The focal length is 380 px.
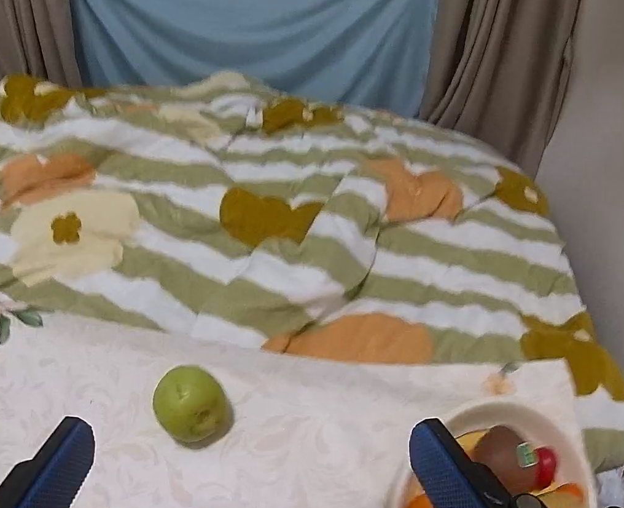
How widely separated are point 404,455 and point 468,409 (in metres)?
0.06

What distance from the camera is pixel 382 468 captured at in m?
0.24

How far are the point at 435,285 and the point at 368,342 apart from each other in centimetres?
22.0

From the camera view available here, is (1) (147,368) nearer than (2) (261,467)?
No

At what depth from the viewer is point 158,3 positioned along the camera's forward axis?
108.0cm

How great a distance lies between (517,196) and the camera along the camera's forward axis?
2.894 feet

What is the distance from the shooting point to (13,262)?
55.4 centimetres

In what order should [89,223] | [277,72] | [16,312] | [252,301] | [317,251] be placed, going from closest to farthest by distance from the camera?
[16,312] → [252,301] → [317,251] → [89,223] → [277,72]

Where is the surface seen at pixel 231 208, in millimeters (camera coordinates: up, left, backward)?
(81, 138, -651)

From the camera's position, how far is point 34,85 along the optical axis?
77.8cm

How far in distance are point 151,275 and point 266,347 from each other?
24.0cm

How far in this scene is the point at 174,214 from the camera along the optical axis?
0.65 m

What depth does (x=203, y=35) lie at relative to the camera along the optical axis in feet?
3.89

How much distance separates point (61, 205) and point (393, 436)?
70.1cm

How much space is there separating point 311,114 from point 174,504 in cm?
101.1

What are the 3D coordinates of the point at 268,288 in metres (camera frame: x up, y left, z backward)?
(-0.047, 0.060, -0.515)

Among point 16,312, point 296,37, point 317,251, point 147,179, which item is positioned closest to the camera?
point 16,312

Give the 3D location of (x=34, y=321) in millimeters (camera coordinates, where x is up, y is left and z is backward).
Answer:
(-57, 272, -294)

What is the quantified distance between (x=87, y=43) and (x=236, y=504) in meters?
1.62

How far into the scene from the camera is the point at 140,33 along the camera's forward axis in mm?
1156

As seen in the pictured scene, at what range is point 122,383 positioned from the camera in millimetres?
264

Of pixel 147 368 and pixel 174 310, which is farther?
pixel 174 310

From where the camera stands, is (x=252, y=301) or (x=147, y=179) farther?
(x=147, y=179)
